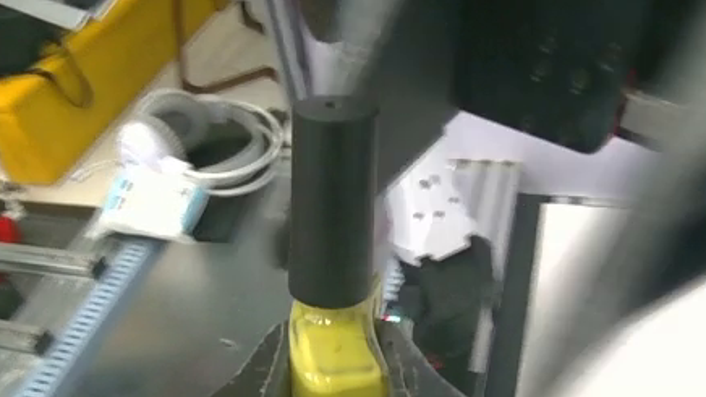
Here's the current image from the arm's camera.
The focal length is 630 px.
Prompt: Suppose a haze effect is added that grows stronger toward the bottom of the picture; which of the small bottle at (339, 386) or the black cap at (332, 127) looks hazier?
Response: the small bottle

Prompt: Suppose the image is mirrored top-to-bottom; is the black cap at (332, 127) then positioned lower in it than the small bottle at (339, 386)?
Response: yes

